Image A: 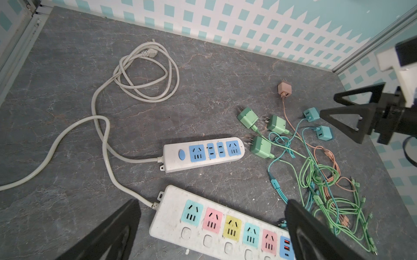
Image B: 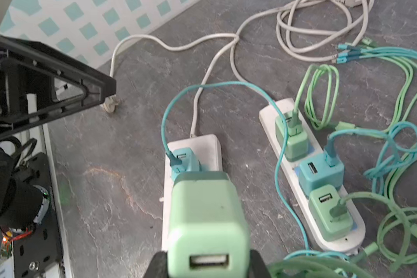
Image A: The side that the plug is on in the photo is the right.
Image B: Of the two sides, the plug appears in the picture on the right.
